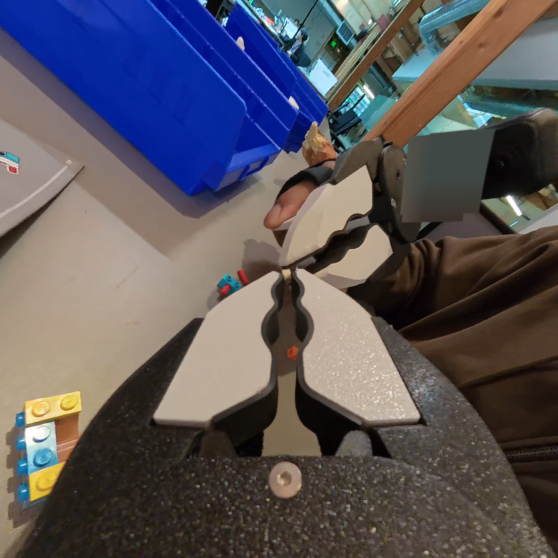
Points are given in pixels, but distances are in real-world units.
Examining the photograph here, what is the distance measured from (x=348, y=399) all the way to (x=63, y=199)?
0.213 m

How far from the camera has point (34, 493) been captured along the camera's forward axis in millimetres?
87

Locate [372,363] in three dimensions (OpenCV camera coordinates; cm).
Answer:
(2.7, 2.4, 7.6)

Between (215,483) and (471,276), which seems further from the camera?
(471,276)

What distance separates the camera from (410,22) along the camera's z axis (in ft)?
16.389

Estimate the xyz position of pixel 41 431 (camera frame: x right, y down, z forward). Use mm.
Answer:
(-85, 55, 98)

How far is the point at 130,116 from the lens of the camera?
0.254m

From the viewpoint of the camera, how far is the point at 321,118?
895 mm

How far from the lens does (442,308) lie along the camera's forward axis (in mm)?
371

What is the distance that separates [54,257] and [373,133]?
6.018 feet

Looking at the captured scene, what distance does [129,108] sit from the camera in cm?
25.0

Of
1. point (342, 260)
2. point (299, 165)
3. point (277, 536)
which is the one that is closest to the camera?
point (277, 536)

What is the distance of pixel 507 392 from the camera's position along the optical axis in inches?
9.56

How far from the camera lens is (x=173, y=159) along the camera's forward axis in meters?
0.262

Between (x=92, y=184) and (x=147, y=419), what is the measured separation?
0.207 meters

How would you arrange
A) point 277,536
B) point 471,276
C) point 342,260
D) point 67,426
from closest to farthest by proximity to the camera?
point 277,536, point 67,426, point 342,260, point 471,276

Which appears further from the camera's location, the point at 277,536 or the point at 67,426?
the point at 67,426

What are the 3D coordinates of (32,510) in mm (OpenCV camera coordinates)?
(-88, 83, 97)

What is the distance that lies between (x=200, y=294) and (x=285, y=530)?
183 millimetres

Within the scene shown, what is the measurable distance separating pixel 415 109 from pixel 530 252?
1528 mm

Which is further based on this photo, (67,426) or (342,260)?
(342,260)

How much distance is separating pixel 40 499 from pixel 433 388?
13.9 cm

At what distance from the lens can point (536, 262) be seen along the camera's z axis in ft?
0.954
